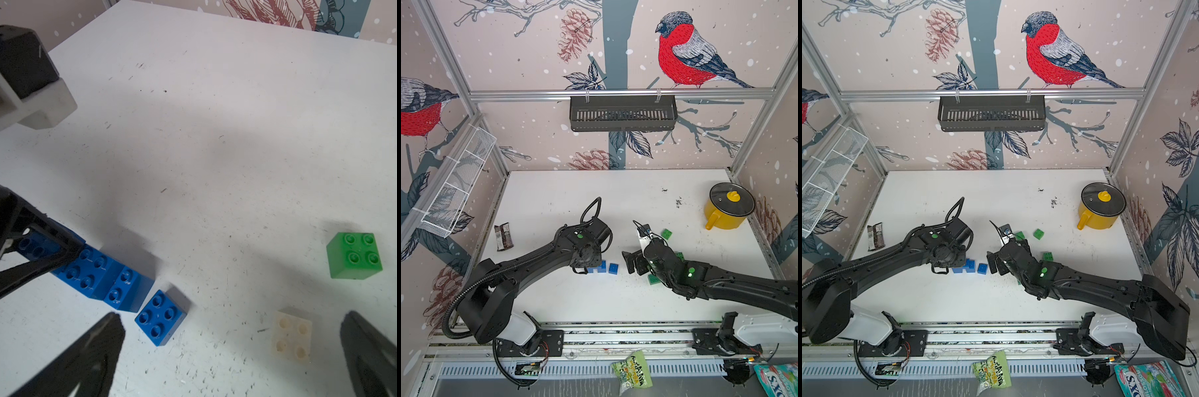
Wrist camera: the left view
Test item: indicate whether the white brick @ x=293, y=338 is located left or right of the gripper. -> right
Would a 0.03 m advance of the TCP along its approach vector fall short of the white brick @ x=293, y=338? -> yes
